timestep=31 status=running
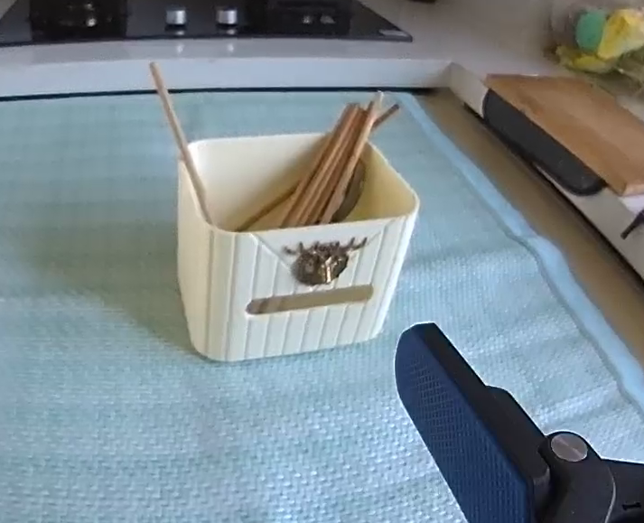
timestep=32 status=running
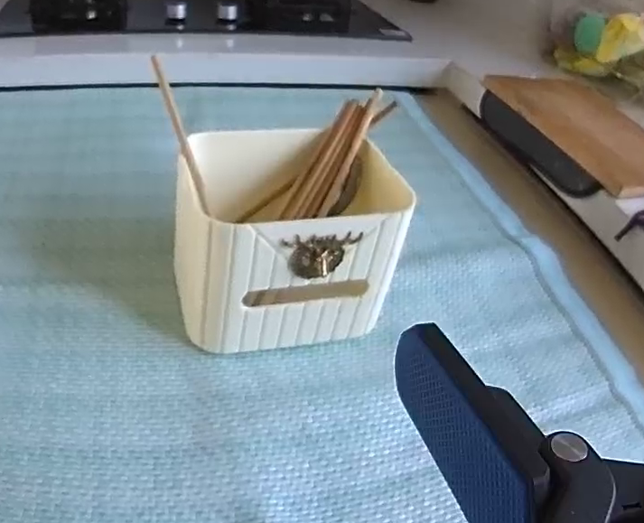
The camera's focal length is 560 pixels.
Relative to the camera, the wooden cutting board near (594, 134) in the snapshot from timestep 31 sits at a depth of 673 mm.
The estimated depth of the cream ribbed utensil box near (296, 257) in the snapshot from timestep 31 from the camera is 373 mm.
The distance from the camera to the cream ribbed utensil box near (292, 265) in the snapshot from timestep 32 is 382 mm.
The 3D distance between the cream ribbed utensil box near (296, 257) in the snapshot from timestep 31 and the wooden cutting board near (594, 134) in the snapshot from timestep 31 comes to 514 mm.
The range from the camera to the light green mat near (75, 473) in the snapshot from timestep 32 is 320 mm.
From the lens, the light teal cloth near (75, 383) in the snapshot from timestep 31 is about 379 mm away.
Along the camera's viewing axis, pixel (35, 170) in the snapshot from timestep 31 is 580 mm out.
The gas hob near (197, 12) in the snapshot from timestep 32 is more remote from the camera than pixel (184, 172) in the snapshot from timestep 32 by 518 mm.
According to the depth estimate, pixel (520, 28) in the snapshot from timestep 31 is 1019 mm from the camera.
